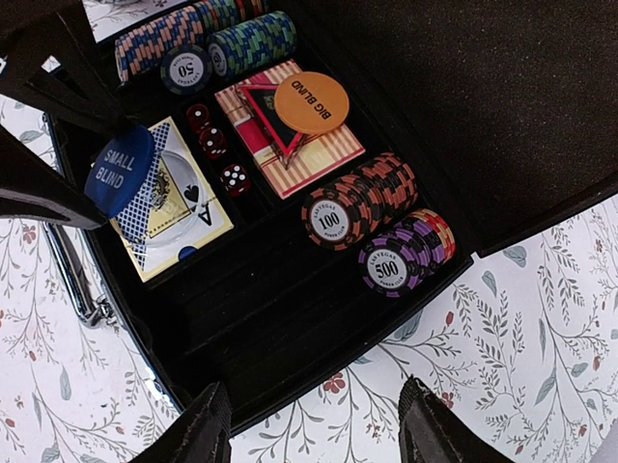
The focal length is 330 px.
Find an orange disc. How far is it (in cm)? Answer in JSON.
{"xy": [312, 101], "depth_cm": 19.8}
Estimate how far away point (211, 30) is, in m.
0.210
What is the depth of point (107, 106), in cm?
12.2
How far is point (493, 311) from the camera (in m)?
0.228
